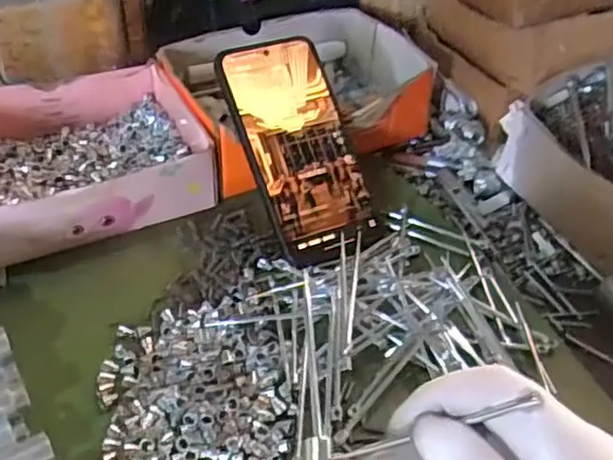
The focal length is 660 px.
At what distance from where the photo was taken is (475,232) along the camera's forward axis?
470 mm

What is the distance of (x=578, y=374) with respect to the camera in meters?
0.385

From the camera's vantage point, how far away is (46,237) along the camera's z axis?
419mm

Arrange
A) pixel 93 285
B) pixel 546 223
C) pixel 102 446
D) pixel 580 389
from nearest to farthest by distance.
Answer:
1. pixel 102 446
2. pixel 580 389
3. pixel 93 285
4. pixel 546 223

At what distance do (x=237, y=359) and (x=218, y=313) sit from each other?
39 millimetres

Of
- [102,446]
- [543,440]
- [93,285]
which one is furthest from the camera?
[93,285]

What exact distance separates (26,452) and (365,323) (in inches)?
7.67

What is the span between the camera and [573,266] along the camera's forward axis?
45.2 cm

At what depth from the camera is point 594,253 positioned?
43.6 centimetres

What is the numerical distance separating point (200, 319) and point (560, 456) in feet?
0.764

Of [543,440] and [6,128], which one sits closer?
[543,440]

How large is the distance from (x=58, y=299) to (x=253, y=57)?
20.9 cm

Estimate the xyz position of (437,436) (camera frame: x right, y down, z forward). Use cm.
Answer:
(4.8, 7.6, 24.4)

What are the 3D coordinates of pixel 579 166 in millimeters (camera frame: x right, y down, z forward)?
(173, -40, 422)

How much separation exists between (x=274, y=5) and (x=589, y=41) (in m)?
0.251

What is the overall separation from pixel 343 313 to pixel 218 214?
0.135 m

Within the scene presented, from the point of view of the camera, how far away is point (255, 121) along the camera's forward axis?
1.465 ft

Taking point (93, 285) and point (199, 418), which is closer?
point (199, 418)

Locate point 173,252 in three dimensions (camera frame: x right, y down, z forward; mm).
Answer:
(-91, 16, 444)

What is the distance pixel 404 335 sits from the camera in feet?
1.265

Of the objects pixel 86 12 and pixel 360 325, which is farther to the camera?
pixel 86 12

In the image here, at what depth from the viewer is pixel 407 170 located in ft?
1.714

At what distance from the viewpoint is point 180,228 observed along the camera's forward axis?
1.493 feet
